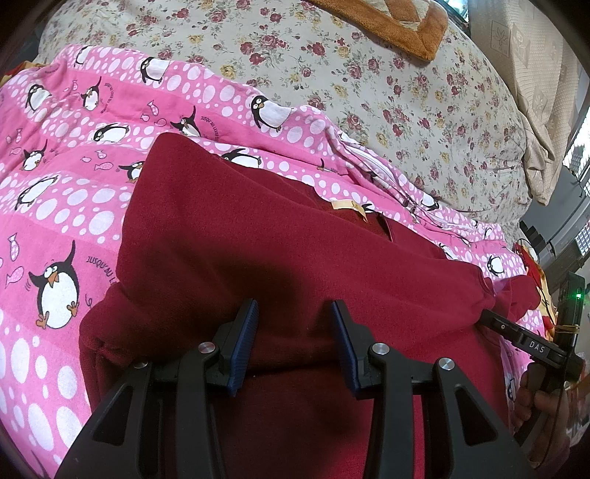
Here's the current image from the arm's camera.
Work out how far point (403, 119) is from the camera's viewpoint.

32.7 cm

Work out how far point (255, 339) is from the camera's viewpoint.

10.7 cm

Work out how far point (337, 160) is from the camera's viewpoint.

29.7 cm

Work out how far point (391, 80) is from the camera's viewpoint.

30.3 cm

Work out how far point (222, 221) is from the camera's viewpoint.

12.9 cm

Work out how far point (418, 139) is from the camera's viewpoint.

34.0 cm

